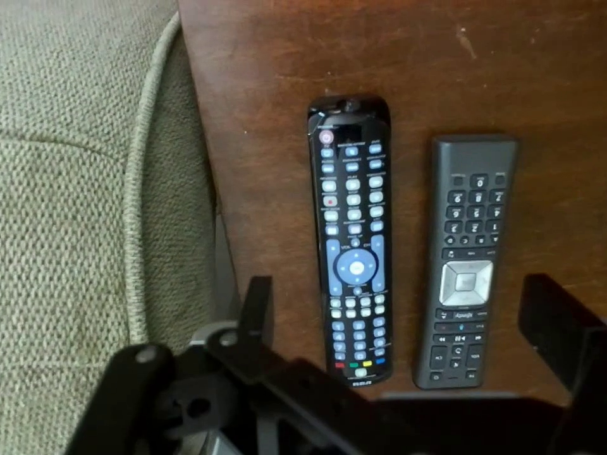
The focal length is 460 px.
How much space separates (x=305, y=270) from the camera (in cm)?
33.1

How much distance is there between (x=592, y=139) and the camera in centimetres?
30.0

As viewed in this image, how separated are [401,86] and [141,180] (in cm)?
16.3

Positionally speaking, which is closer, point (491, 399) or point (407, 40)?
point (491, 399)

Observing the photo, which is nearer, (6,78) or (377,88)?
(6,78)

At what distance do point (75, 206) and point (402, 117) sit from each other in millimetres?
193

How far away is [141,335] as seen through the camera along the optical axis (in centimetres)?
21.4

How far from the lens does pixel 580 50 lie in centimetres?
27.9

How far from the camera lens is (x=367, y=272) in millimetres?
299

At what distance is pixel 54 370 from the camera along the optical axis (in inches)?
8.07

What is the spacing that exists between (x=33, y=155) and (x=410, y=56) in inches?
8.26

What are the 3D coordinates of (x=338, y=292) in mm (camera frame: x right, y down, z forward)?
(23, 43, 304)

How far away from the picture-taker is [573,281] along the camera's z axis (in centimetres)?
34.2

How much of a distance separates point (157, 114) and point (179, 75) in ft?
0.15

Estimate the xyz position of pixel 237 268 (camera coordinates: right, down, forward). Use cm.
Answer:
(-4.6, 2.9, 32.7)

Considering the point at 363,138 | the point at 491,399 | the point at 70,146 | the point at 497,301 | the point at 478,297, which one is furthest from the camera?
the point at 497,301

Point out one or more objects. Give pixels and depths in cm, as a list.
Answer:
- matte black remote control [468, 215]: 28.7 cm
- slimmer glossy black remote [355, 208]: 28.2 cm

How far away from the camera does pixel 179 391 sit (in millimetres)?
109
